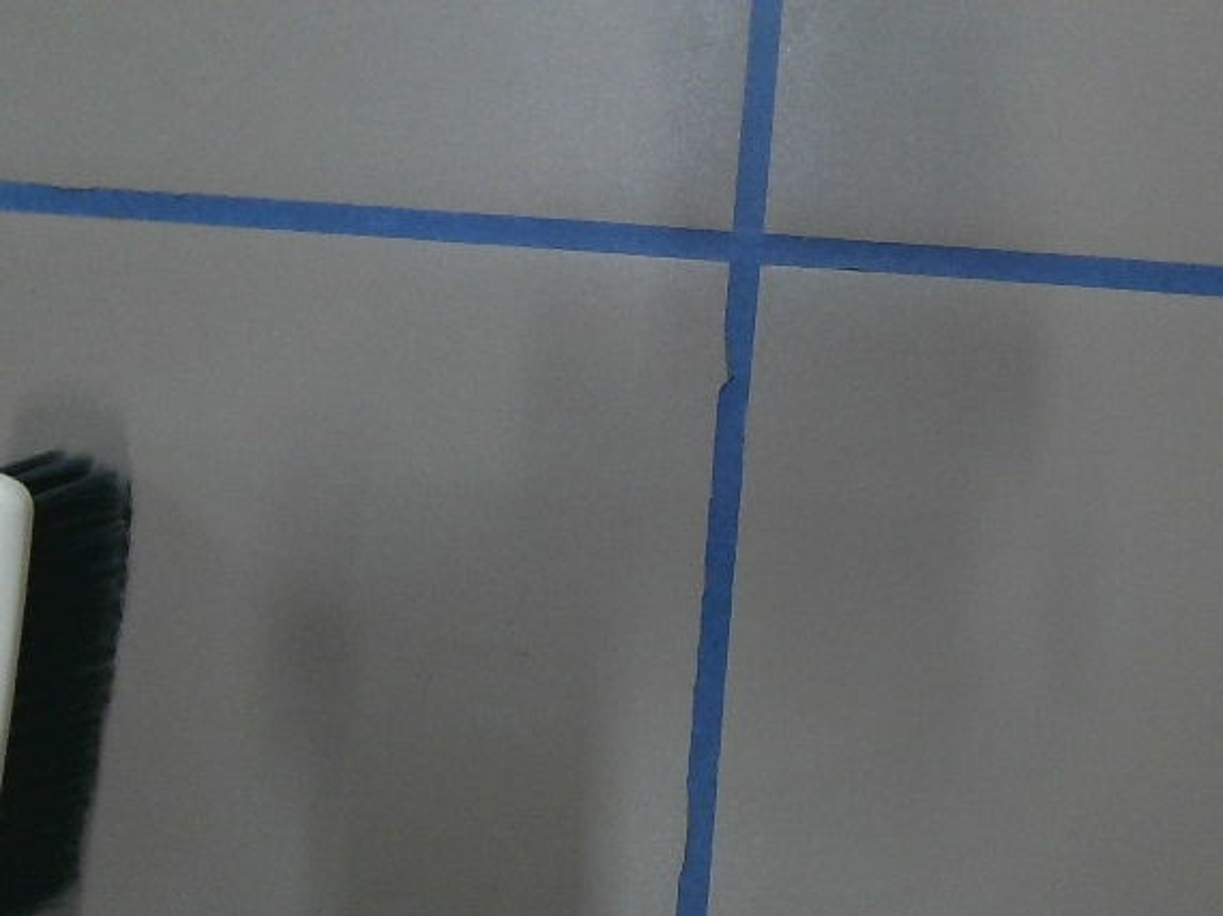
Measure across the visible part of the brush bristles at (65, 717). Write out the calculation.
Actual size ~ 14.3 cm
Edge pixels: (65, 455), (65, 887)
Size in pixels = 887 - 455 = 432 px
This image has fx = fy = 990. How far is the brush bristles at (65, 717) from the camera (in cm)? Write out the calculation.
Depth = focal length * actual size / size in pixels = 990 * 14.3 / 432 = 32.8 cm
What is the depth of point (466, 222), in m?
0.326
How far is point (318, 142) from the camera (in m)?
0.328
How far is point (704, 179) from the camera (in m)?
0.325
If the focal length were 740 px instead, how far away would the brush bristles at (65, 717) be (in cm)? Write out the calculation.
Depth = focal length * actual size / size in pixels = 740 * 14.3 / 432 = 24.5 cm
